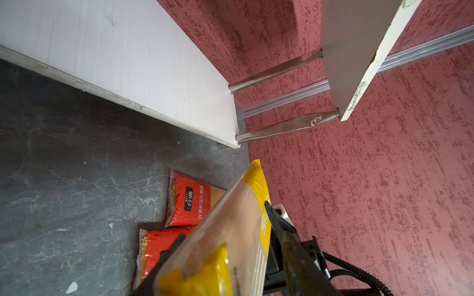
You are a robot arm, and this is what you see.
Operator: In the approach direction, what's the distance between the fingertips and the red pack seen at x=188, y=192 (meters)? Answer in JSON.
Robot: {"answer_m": 0.184}
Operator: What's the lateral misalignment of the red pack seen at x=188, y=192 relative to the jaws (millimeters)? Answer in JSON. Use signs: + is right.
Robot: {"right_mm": -85}
